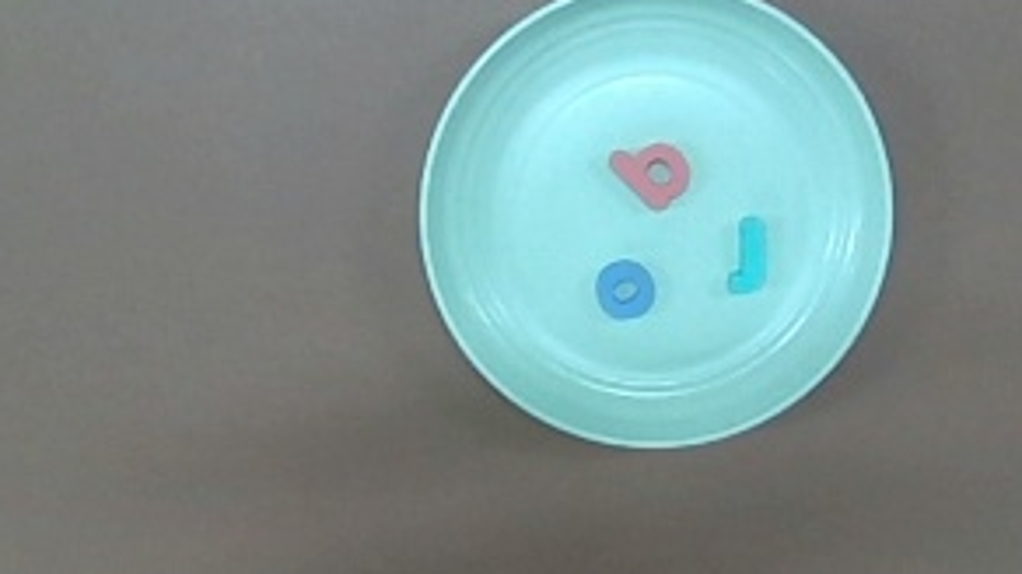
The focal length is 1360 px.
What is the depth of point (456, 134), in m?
0.567
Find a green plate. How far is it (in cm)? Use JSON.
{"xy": [656, 190], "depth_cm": 58.5}
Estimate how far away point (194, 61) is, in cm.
58.1
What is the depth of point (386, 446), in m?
0.613
